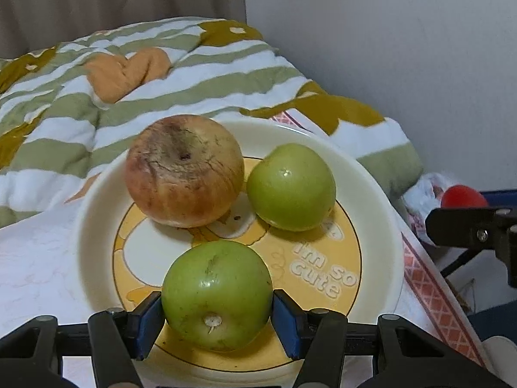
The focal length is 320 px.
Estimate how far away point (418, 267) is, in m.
0.190
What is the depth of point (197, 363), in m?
0.149
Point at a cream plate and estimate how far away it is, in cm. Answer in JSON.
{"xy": [343, 266], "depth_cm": 19.7}
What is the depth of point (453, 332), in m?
0.158
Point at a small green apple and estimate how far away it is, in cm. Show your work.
Location: (218, 287)
Endpoints: (163, 284), (271, 304)
Span in pixels = sqrt((271 - 163)**2 + (304 - 284)**2) = 110 px
True span ~ 4.7 cm
Depth = focal length * true span / span in pixels = 320 * 4.7 / 110 = 13.7 cm
